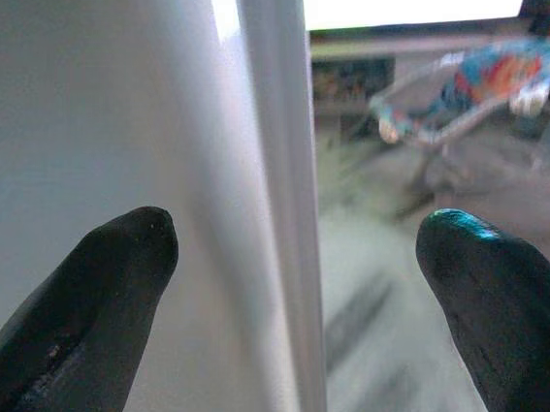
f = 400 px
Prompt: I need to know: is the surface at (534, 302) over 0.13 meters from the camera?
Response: Nope.

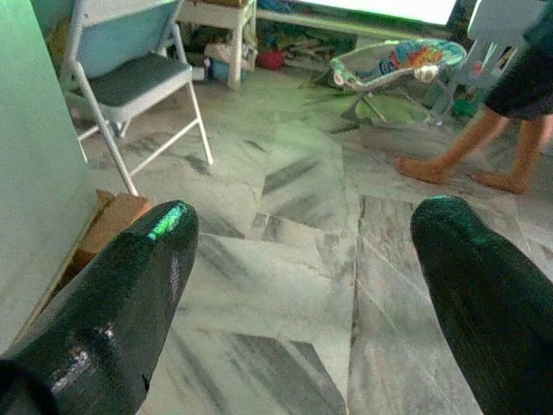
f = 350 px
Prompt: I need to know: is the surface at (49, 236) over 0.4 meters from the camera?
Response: Yep.

